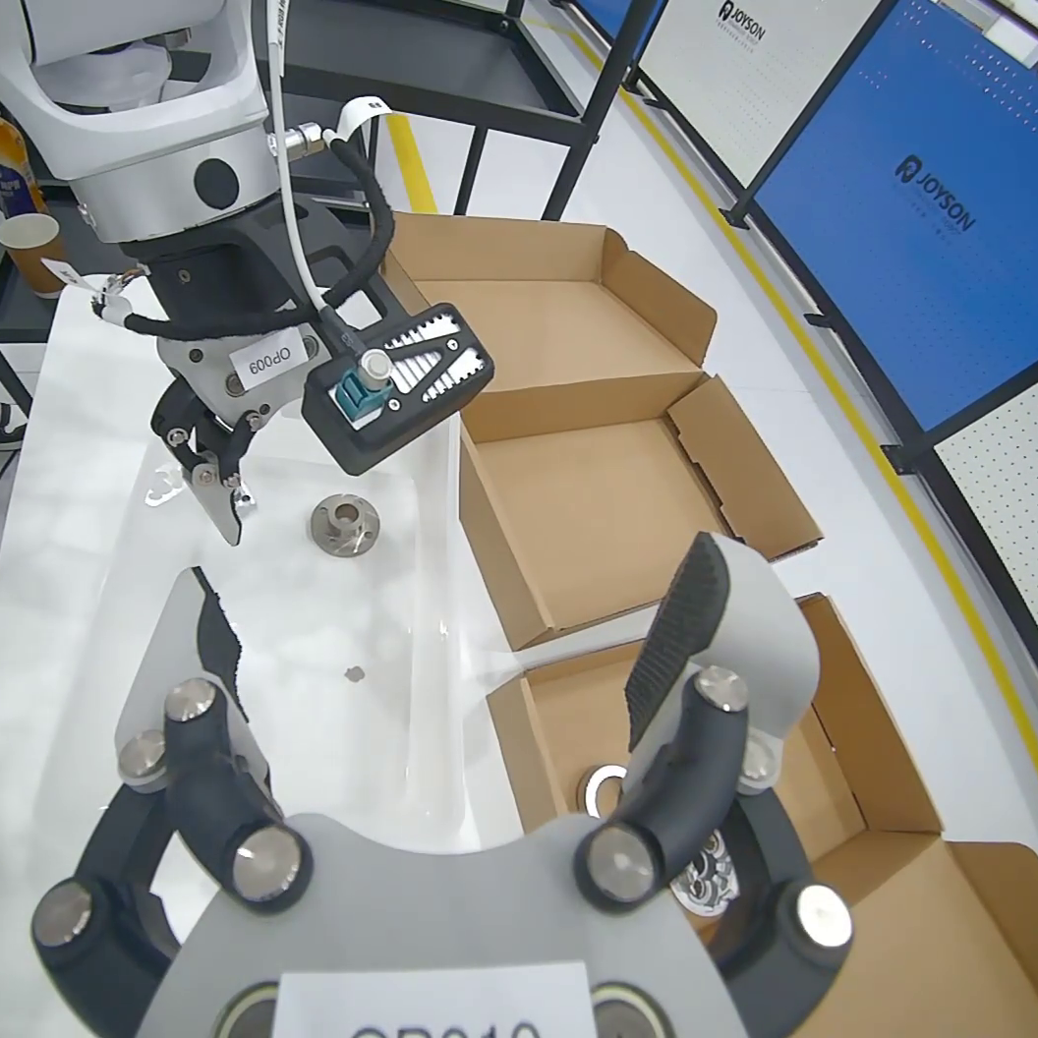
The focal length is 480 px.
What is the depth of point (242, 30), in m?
0.152
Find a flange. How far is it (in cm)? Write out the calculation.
Position in the image: (346, 522)
Edges: (310, 526), (379, 526)
Span in the image = 379 - 310 = 69 px
Actual span ≈ 5.4 cm
Depth = focal length × actual span / span in the image = 480 × 5.4 / 69 = 37.6 cm
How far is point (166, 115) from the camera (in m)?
0.141
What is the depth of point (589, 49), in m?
2.340
